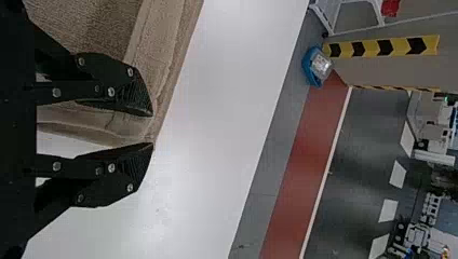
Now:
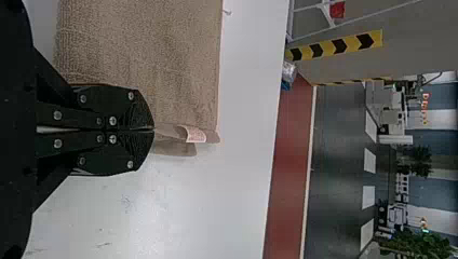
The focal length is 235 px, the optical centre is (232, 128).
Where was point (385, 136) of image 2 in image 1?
[422, 152]
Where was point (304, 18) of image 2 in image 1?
[351, 12]
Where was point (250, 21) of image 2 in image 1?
[251, 15]
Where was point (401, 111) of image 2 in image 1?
[448, 128]
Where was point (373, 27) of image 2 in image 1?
[429, 31]
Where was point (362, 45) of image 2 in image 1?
[411, 50]
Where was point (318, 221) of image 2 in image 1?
[326, 225]
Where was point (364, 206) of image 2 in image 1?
[381, 219]
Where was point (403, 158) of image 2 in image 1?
[439, 178]
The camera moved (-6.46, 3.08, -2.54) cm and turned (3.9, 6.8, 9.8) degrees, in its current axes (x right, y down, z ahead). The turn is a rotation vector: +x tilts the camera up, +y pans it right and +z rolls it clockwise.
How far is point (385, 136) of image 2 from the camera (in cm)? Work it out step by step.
Same point in image 1: (422, 152)
Lens distortion: small
With the camera's turn undone = (422, 152) rotated by (-3.9, -6.8, -9.8) degrees = (383, 138)
Parallax in x = 383 − 385 = -2 px, too small to triangulate
Depth by eye ≈ 760.6 cm
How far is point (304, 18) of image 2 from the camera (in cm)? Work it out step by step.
Same point in image 1: (351, 12)
Lens distortion: small
With the camera's turn undone = (351, 12) rotated by (-3.9, -6.8, -9.8) degrees = (297, 21)
Parallax in x = 297 − 304 = -7 px, too small to triangulate
Depth by eye ≈ 213.9 cm
